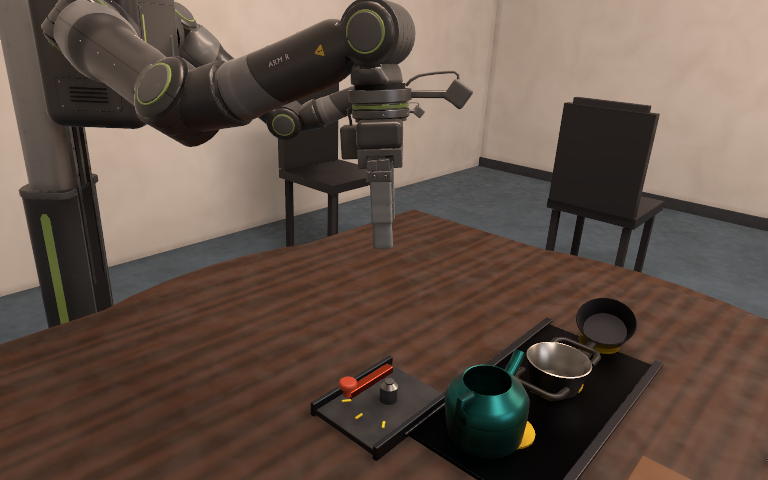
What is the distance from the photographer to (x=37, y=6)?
38.05 inches

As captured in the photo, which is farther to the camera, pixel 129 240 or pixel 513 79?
pixel 513 79

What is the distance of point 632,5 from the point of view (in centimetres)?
424.8

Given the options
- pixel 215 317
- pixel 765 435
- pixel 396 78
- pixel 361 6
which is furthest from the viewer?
pixel 215 317

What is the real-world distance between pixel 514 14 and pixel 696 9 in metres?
1.487

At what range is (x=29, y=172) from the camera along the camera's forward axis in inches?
45.48

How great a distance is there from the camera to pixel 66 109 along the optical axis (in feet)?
3.388

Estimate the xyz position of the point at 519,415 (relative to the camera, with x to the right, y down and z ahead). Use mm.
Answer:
(168, 218, 675)

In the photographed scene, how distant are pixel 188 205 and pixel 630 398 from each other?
9.368 feet

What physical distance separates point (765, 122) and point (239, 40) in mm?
3639

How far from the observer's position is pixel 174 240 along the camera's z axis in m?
3.189

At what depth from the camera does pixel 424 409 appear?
759mm

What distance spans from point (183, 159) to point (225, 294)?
2233mm

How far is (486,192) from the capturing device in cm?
462.7

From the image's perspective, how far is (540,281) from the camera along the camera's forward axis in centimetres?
121.7

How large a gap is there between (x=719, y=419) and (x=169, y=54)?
1.234 m

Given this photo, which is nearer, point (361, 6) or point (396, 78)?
point (361, 6)

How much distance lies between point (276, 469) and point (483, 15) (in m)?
4.897

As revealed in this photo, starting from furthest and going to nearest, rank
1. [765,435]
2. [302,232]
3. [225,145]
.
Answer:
1. [302,232]
2. [225,145]
3. [765,435]

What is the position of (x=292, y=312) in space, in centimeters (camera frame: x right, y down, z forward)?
(-17.5, 13.8, 103.7)

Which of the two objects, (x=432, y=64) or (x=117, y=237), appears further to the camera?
(x=432, y=64)

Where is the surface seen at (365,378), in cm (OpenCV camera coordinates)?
(-2.5, 18.9, 74.0)

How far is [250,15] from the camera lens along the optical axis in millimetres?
3154
